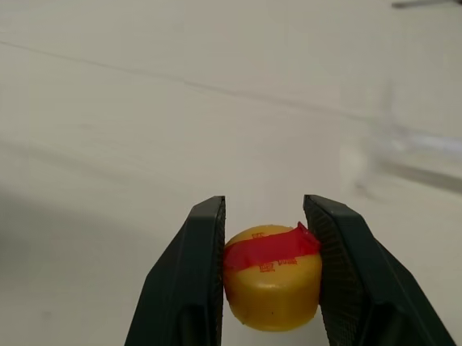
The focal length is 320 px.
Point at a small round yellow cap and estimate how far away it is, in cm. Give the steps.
Location: (269, 276)
Endpoints: (272, 225), (272, 331)
Apparent size = 331 - 225 = 106 px
Physical size ≈ 2.5 cm
Depth = focal length · physical size / apparent size = 320 · 2.5 / 106 = 7.5 cm
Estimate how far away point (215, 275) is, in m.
0.07
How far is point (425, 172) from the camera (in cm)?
21.4
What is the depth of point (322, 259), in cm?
8.0
